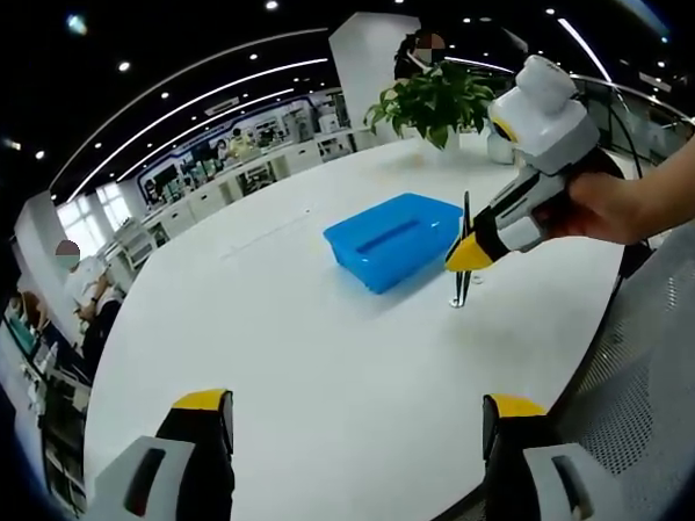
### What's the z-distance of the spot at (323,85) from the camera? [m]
About 4.554 m

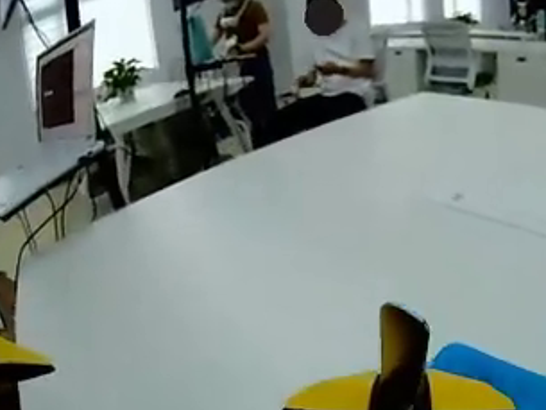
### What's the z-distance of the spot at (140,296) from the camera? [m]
About 0.440 m

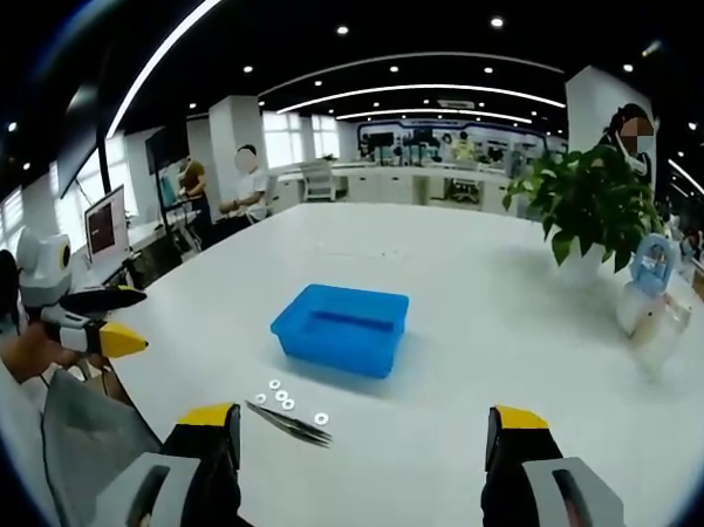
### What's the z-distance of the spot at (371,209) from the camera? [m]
About 1.077 m

